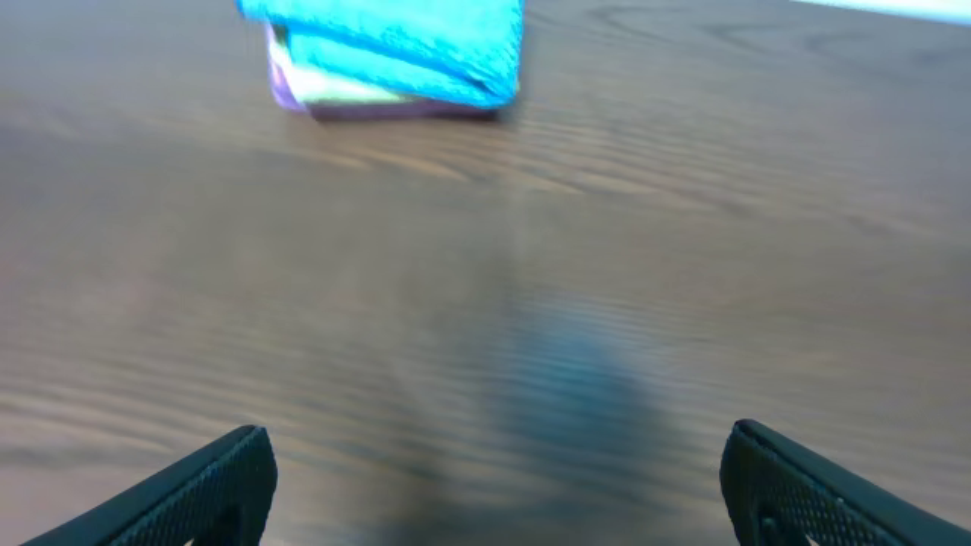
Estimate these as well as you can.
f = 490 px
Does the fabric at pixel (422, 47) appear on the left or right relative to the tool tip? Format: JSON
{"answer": "left"}
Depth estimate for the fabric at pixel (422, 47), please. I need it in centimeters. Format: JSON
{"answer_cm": 27.8}
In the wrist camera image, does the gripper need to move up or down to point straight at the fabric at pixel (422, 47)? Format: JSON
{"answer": "up"}
